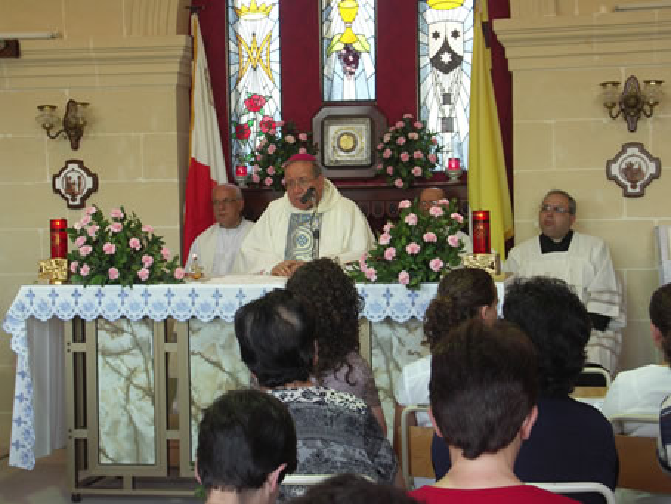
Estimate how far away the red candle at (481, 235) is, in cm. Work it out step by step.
Endpoints: (480, 210), (481, 254)
Actual size ≈ 25.0 cm
Size in pixels = sqrt((481 - 480)^2 + (254 - 210)^2) = 44 px
Focal length ≈ 990 px
Distance = focal length * actual size / size in pixels = 990 * 25.0 / 44 = 562.5 cm
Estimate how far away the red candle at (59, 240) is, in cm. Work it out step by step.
Endpoints: (58, 218), (59, 258)
Actual size ≈ 23.8 cm
Size in pixels = sqrt((59 - 58)^2 + (258 - 218)^2) = 40 px
Distance = focal length * actual size / size in pixels = 990 * 23.8 / 40 = 589.0 cm
